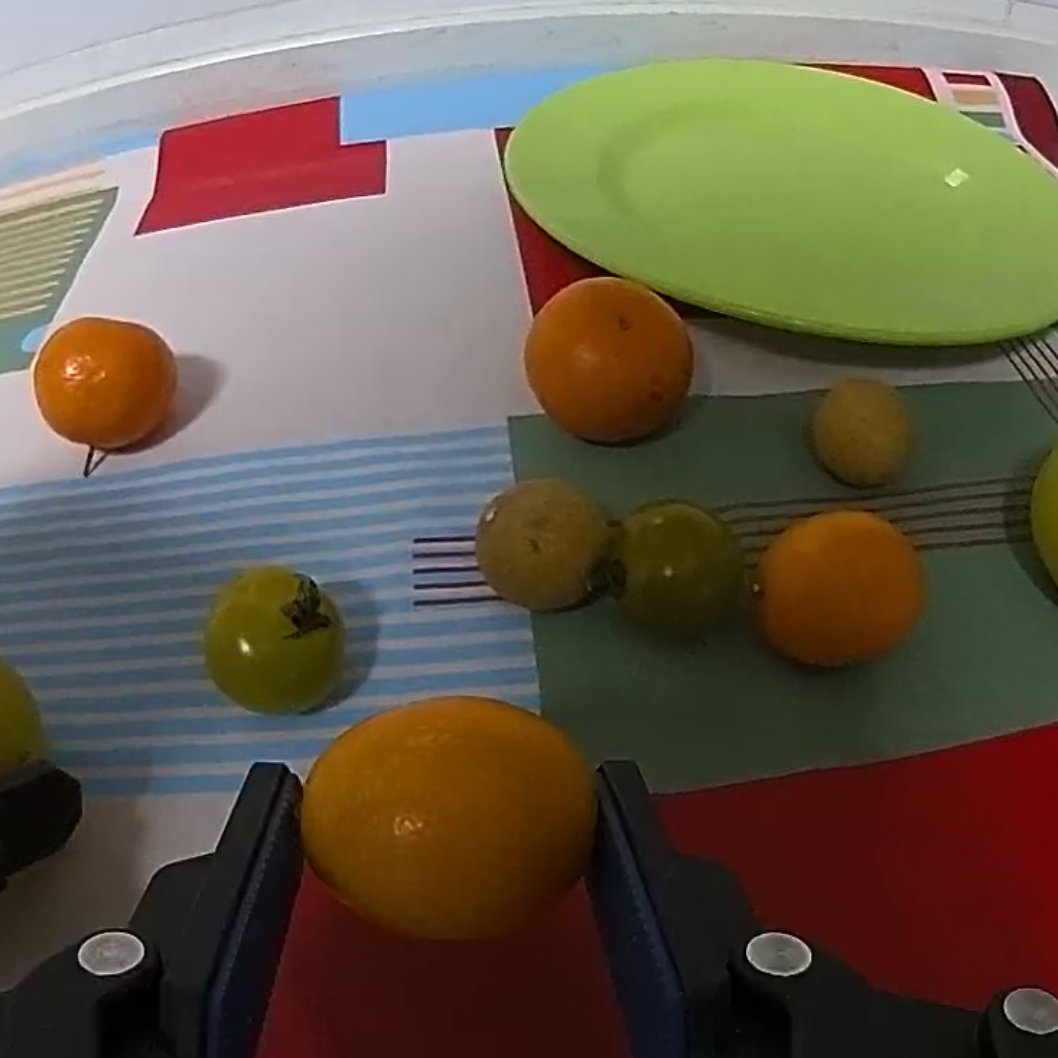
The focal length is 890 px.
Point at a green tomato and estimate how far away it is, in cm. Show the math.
Pixel: (272, 637)
Edge pixels: (272, 566), (272, 715)
Size in pixels = 715 - 566 = 149 px
Actual size ~ 2.9 cm
Depth = focal length * actual size / size in pixels = 890 * 2.9 / 149 = 17.3 cm
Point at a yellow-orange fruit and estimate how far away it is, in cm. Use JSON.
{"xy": [452, 817], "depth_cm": 10.2}
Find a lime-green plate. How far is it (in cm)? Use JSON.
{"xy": [791, 202], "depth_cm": 29.0}
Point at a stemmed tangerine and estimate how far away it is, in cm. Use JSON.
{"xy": [104, 383], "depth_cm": 22.0}
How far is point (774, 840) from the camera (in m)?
0.150
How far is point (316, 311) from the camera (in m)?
0.277
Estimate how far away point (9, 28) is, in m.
0.346
